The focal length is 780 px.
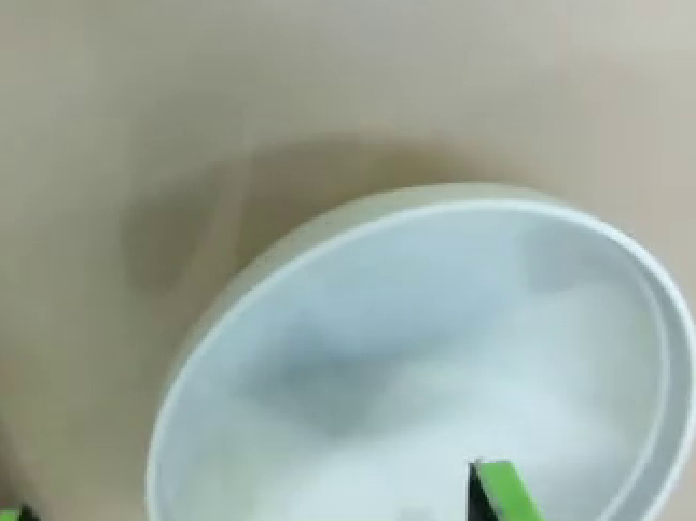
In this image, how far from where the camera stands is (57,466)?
0.593 ft

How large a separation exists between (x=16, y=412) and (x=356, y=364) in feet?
0.266

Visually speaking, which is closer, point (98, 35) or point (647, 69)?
point (98, 35)

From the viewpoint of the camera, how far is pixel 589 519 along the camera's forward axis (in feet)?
0.572

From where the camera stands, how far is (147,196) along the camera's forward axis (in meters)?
0.161

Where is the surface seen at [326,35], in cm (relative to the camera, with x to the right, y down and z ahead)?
(-0.4, -4.7, 16.0)

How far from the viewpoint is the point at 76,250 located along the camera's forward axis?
0.160 metres

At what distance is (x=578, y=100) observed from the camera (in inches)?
7.35

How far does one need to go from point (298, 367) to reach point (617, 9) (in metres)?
0.115

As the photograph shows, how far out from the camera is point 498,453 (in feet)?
0.568

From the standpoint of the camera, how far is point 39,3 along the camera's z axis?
0.138 metres

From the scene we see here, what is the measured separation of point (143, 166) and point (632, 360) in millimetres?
113

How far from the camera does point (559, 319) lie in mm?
160

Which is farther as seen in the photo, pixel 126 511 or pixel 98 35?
pixel 126 511

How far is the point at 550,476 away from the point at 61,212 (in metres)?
0.125

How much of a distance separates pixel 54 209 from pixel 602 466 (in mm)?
136

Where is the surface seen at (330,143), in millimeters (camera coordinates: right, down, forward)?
(-3, -26, 170)

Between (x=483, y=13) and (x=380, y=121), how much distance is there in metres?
0.034

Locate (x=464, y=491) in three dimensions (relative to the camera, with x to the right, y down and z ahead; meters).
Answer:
(0.028, 0.053, 0.173)

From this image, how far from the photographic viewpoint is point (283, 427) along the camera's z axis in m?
0.167
